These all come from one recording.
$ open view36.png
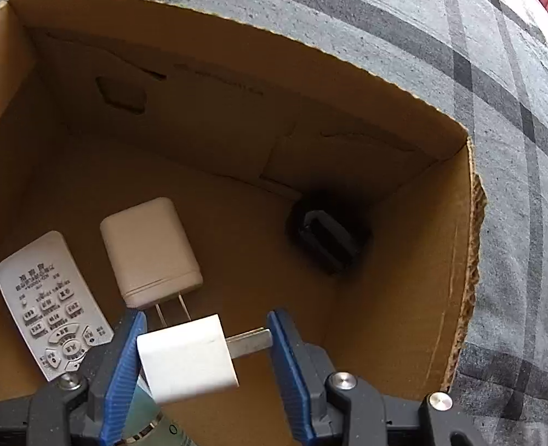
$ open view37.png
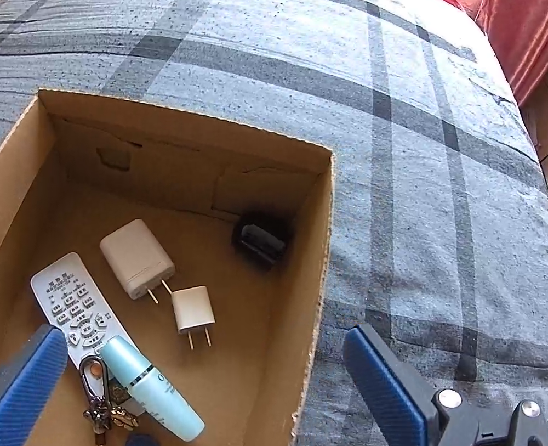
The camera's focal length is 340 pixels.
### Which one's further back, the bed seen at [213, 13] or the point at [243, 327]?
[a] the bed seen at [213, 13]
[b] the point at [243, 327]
[a]

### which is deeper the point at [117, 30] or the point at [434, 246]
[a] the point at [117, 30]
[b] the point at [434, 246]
[a]

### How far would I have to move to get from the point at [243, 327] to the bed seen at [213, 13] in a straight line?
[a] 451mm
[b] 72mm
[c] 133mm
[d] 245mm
[a]

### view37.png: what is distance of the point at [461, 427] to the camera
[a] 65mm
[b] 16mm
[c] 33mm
[a]

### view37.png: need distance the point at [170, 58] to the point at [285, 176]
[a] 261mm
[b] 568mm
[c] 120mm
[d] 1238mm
[a]

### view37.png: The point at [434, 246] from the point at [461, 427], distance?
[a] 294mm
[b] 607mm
[a]

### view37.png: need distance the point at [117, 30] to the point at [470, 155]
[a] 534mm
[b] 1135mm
[a]

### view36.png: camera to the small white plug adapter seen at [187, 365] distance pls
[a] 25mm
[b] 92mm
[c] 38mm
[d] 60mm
[b]

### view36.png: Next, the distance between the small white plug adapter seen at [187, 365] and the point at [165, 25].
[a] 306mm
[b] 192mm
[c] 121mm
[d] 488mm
[c]

